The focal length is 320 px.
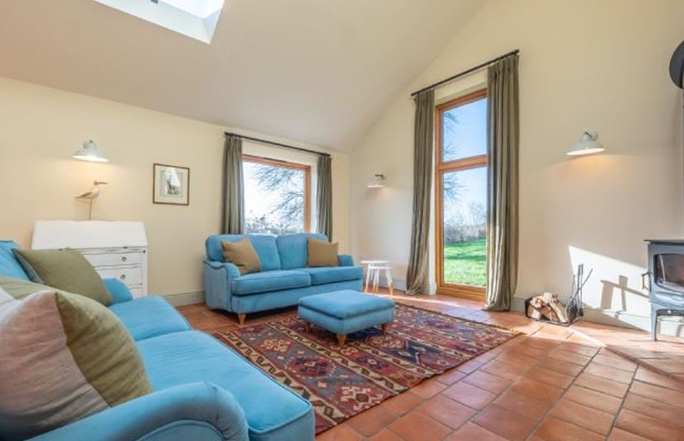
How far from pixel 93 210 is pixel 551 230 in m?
4.97

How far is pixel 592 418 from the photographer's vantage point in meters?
1.60

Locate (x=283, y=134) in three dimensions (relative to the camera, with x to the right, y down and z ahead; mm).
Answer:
(-872, -1345, 5054)

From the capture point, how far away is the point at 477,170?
4.25 meters

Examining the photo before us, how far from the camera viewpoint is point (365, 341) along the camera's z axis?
8.86 feet

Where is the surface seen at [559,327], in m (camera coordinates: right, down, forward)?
(2.08, 1.02, 2.98)

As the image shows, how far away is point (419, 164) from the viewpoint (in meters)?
4.64

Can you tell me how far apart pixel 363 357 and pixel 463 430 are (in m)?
0.93

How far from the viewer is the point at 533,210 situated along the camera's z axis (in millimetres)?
3549

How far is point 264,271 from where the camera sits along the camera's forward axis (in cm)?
408

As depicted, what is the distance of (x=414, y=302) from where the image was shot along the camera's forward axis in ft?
13.7

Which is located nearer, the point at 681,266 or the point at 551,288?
the point at 681,266

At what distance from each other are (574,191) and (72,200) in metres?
5.25

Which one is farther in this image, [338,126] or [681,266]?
[338,126]

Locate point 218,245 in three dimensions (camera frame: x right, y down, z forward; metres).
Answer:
(-1.41, 0.28, 3.93)

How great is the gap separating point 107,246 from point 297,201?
2749mm

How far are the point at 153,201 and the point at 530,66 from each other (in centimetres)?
472

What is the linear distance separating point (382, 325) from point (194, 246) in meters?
2.73

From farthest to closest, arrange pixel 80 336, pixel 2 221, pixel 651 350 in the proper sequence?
pixel 2 221 > pixel 651 350 > pixel 80 336

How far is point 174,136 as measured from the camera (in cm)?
420

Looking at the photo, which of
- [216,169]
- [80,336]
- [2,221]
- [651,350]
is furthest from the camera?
[216,169]

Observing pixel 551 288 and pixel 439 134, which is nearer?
pixel 551 288

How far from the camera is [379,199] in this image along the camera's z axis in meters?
5.42
